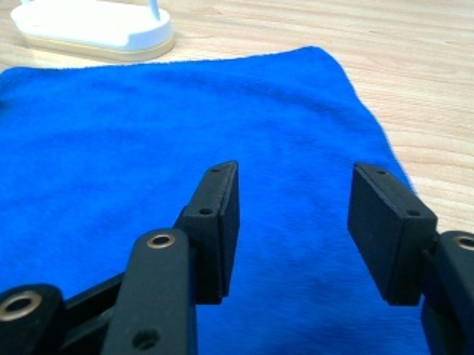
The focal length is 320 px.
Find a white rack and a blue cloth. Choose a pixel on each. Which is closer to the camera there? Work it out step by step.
White rack: pixel (95, 30), depth ≈ 31.3 cm
Blue cloth: pixel (139, 124), depth ≈ 22.8 cm
Depths: 22.8 < 31.3
Answer: blue cloth
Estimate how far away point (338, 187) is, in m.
0.188
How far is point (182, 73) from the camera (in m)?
0.268
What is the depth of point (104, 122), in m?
0.230
